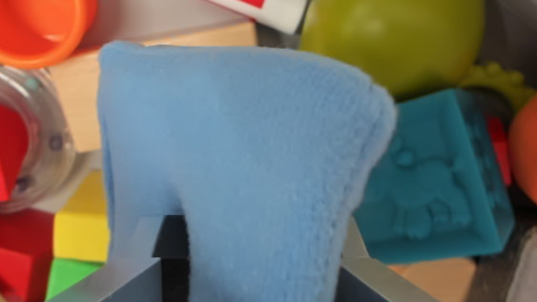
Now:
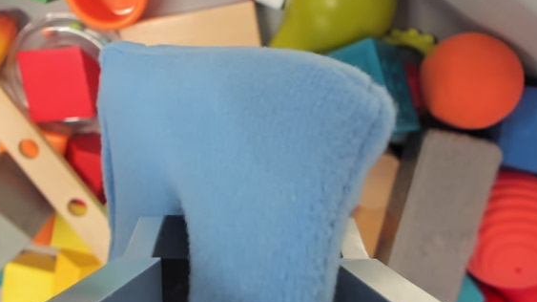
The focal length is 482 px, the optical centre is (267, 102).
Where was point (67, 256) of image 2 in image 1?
out of view
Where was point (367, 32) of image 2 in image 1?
[439, 77]
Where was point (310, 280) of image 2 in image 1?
moved
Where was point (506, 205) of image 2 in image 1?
out of view
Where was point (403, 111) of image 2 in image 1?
[497, 203]
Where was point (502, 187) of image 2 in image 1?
out of view
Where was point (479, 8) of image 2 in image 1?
out of view
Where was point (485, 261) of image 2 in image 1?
out of view
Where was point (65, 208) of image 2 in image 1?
out of view
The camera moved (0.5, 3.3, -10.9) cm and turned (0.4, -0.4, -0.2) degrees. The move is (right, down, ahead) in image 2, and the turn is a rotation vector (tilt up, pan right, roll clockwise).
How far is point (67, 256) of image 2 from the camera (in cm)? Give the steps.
Match in image 1: out of view, so can't triangulate
Estimated depth ≈ 36.1 cm
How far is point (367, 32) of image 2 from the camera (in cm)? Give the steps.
Match in image 1: (439, 77)
Lens distortion: small
Corrected for the turn = (439, 77) rotated by (-0.4, 0.4, 0.2) degrees = (443, 81)
Shift in x = 443 - 367 = 76 px
Pixels from centre = 443 - 267 = 176 px
Depth = (focal length * move right - pixels from centre * move ahead) / shift = (482 * 0.5 - 176 * (-10.9)) / 76 = (241 - (-1918.4)) / 76 = 2159.4 / 76 = 28.4 cm
